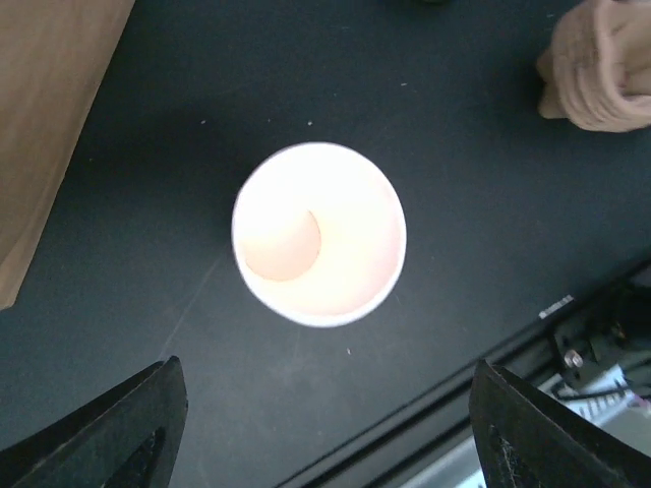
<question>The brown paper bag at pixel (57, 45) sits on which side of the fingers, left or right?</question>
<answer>left</answer>
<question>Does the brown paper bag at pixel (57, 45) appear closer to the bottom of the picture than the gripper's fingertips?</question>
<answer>no</answer>
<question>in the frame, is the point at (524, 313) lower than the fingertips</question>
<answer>no</answer>
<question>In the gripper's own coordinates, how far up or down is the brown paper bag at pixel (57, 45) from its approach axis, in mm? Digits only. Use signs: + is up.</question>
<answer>76</answer>
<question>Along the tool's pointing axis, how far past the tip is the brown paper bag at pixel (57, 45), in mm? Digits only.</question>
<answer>100</answer>
